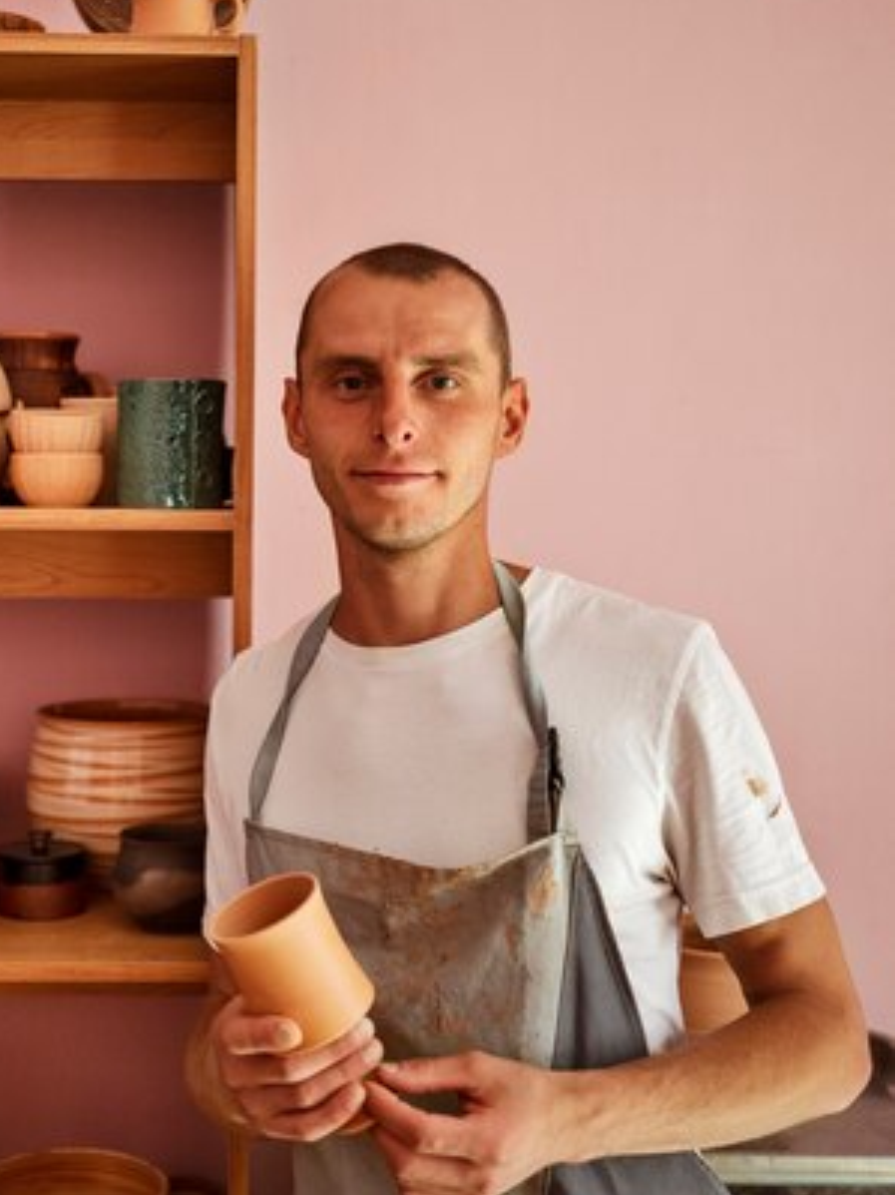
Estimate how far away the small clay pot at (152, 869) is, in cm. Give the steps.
Edge pixels: (158, 821), (158, 932)
Actual size ≈ 14.1 cm
Size in the image = 932 - 821 = 111 px
Focal length ≈ 1580 px
Depth = focal length · actual size / size in the image = 1580 · 14.1 / 111 = 200.7 cm
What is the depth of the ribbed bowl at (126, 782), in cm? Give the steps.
Edge pixels: (26, 782), (202, 782)
Actual size ≈ 24.1 cm
Size in the image = 202 - 26 = 176 px
Depth = focal length · actual size / size in the image = 1580 · 24.1 / 176 = 216.4 cm
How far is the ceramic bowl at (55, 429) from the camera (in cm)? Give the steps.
Edge pixels: (7, 428), (104, 427)
Actual size ≈ 12.5 cm
Size in the image = √((104 - 7)² + (428 - 427)²) = 97 px
Depth = focal length · actual size / size in the image = 1580 · 12.5 / 97 = 203.6 cm
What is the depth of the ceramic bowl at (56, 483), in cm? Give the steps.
Edge pixels: (8, 480), (104, 480)
Actual size ≈ 12.2 cm
Size in the image = 104 - 8 = 96 px
Depth = focal length · actual size / size in the image = 1580 · 12.2 / 96 = 200.8 cm
